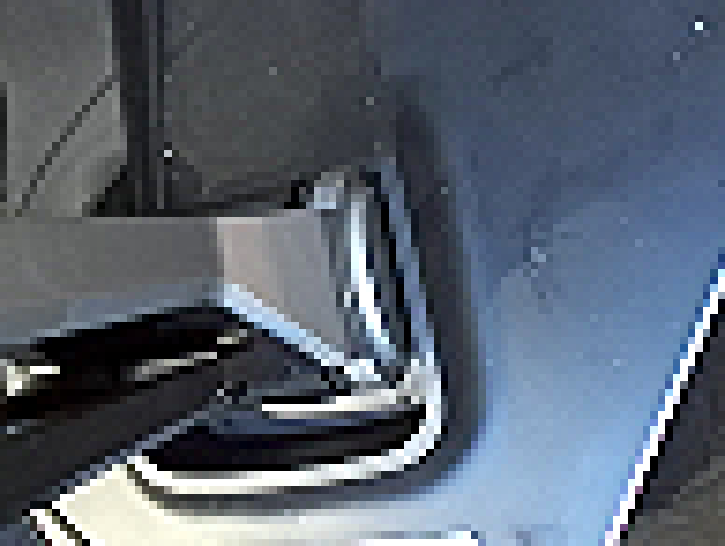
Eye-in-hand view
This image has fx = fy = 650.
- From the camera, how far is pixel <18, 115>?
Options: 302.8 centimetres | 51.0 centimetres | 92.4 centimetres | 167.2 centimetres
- 51.0 centimetres
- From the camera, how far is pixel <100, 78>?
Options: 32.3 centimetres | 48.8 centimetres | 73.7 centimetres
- 48.8 centimetres
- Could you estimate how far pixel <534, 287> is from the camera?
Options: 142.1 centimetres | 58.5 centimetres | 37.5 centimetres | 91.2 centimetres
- 37.5 centimetres
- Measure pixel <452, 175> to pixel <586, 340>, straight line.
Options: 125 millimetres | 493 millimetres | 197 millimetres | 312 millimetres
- 125 millimetres
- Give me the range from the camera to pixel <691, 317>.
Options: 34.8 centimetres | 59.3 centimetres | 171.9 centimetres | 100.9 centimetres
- 34.8 centimetres
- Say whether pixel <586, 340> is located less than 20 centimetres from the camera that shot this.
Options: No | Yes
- No
